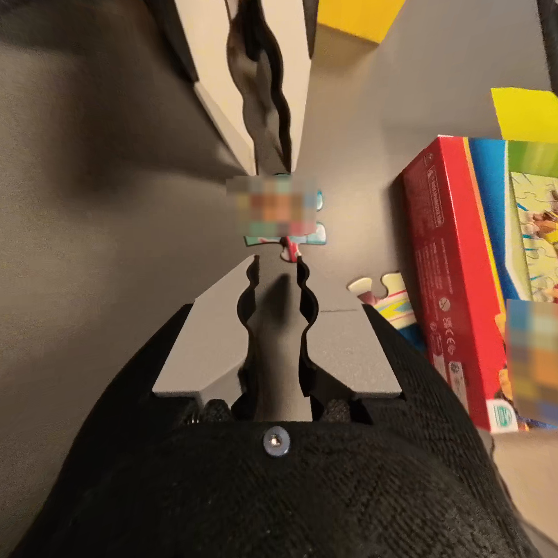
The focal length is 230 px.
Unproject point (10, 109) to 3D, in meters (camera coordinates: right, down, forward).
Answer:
(-0.190, -0.120, 0.165)

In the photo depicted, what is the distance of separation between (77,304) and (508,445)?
298 millimetres

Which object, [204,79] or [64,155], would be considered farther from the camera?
[64,155]

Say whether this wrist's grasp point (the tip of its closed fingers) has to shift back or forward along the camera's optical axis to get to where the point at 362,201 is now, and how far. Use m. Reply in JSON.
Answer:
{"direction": "forward", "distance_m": 0.032}

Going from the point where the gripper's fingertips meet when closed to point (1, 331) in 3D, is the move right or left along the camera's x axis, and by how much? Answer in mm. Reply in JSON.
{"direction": "left", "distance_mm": 163}

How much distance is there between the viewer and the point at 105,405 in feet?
0.20

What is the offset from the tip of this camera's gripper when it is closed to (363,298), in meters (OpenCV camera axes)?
(0.061, 0.027, 0.015)

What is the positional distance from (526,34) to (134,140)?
0.41m

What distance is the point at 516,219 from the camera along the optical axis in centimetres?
15.0

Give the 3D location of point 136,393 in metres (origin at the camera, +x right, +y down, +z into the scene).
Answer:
(-0.039, 0.031, 0.064)

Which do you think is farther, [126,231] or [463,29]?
[463,29]

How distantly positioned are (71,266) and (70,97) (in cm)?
13.0

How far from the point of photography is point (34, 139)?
0.16m

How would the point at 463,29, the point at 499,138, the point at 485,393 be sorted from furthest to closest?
the point at 463,29
the point at 499,138
the point at 485,393

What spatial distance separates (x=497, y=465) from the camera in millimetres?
155

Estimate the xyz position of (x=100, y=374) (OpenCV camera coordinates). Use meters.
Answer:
(-0.106, 0.057, 0.140)

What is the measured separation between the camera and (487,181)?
0.15 m

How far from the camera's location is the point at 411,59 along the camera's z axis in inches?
8.75

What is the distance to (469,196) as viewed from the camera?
0.491 ft

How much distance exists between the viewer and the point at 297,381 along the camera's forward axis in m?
0.15

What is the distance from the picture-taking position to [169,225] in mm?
163

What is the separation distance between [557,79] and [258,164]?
13.00 inches

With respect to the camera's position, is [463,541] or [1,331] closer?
[463,541]

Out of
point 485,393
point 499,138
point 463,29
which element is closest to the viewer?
point 485,393

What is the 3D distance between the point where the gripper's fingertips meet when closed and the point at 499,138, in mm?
242

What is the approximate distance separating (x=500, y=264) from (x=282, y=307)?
137mm

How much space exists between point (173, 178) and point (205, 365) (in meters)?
0.15
